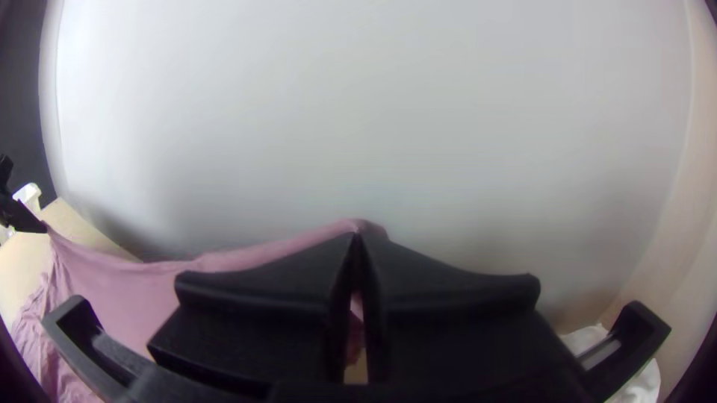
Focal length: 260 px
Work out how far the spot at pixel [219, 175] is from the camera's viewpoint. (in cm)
Roughly 32.3cm
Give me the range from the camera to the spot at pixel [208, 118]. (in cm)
Roughly 29.5cm
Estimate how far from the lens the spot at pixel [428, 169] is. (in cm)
Roughly 28.7cm
